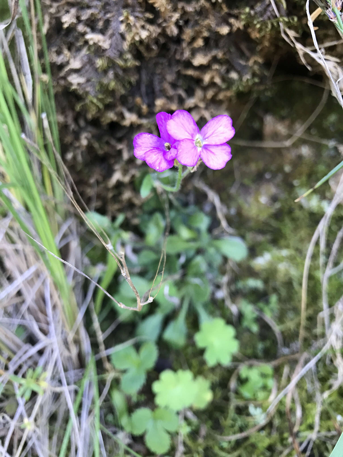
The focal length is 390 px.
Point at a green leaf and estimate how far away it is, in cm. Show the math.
Location: (134, 365)
Edges: (123, 391), (147, 341)
Span in the image = sqrt((147 - 123)^2 + (391 - 341)^2) = 55 px
True span ≈ 2.1 cm
Distance from the camera = focal length * true span / span in the image = 390 * 2.1 / 55 = 14.9 cm
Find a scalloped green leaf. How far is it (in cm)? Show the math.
Location: (216, 341)
Edges: (210, 320), (224, 365)
Span in the image = sqrt((224 - 210)^2 + (365 - 320)^2) = 47 px
True span ≈ 1.8 cm
Distance from the camera = focal length * true span / span in the image = 390 * 1.8 / 47 = 14.9 cm
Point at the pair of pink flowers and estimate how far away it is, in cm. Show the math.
Location: (185, 141)
Edges: (133, 146), (233, 135)
Span in the image = sqrt((233 - 133)^2 + (146 - 135)^2) = 101 px
True span ≈ 2.7 cm
Distance from the camera = focal length * true span / span in the image = 390 * 2.7 / 101 = 10.4 cm
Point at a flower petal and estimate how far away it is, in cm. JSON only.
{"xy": [217, 130], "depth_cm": 10.8}
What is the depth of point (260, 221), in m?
0.170
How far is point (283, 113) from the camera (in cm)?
16.1
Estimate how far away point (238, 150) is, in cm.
16.9
